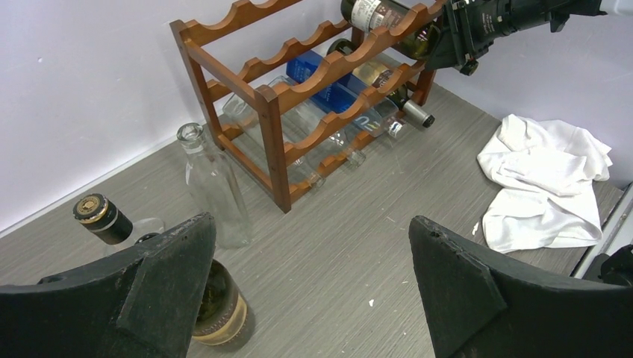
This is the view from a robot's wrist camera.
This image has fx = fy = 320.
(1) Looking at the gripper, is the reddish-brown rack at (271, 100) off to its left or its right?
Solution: Left
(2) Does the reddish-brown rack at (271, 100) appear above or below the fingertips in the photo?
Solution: Above
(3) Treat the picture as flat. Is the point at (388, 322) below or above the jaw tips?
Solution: Below
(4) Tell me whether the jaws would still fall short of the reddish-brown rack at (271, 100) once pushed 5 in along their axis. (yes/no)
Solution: Yes
